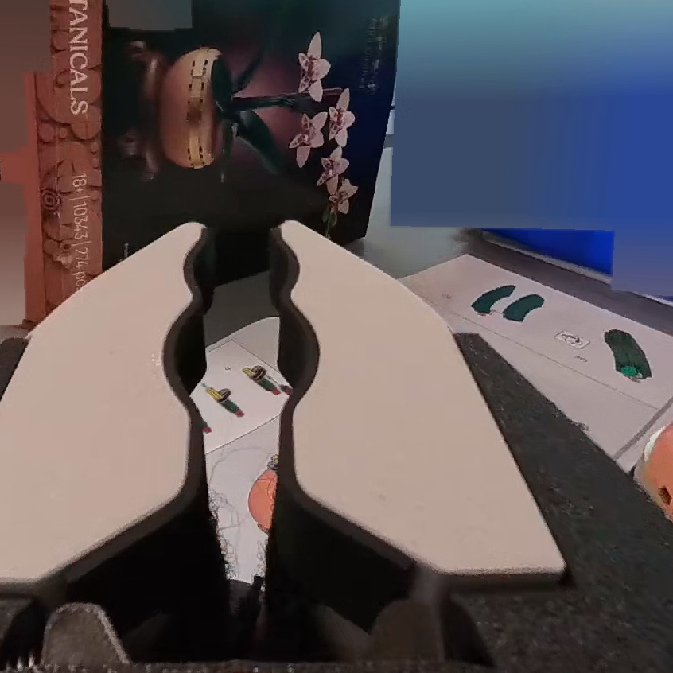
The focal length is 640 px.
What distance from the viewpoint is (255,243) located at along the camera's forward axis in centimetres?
40.2

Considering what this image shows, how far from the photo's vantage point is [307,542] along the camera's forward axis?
7.5 cm

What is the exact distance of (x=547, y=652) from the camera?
0.210 feet

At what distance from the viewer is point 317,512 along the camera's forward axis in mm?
73

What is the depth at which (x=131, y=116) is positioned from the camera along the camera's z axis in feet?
0.95

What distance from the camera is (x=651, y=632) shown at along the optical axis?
67 millimetres

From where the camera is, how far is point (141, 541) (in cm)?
6.7
